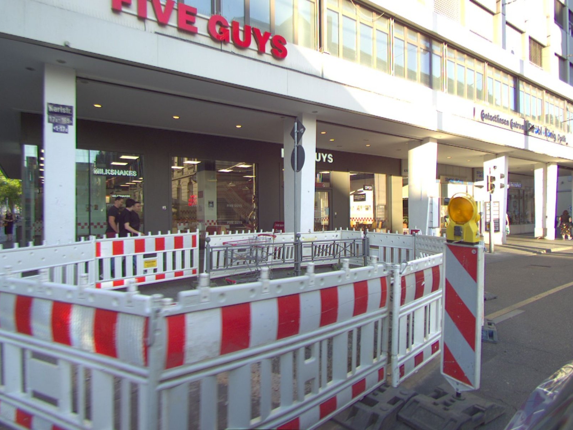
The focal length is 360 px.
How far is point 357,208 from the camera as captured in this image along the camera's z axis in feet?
66.7

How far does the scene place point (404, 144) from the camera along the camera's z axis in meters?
15.0

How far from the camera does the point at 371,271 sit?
9338 mm

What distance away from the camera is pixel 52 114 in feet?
20.2

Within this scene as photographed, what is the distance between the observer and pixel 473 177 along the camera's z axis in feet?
73.8

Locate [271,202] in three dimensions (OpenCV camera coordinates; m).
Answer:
(-0.56, -0.46, 13.45)

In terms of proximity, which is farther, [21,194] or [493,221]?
[493,221]

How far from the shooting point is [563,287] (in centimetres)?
733

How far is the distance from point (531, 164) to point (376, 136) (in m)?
15.2

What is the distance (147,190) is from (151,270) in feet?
8.55

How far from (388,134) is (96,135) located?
963 centimetres

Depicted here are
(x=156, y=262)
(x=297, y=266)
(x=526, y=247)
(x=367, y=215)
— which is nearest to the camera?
(x=297, y=266)

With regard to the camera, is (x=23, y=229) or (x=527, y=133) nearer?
(x=23, y=229)

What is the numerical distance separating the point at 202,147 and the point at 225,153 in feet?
2.86

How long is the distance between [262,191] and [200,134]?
9.85 feet

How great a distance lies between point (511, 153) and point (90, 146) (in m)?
18.3

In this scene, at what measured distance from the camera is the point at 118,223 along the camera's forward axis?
7937 mm

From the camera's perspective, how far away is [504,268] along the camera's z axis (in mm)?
10008

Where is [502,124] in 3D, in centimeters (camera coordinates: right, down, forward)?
(856, -346, 1468)

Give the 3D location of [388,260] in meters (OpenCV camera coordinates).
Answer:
(2.55, 1.11, 9.19)

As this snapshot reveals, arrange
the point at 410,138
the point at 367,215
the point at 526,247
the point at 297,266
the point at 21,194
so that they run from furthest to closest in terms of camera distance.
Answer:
the point at 367,215
the point at 526,247
the point at 410,138
the point at 21,194
the point at 297,266

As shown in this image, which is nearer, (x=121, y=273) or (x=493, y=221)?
(x=121, y=273)

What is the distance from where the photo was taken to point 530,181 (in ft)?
89.2
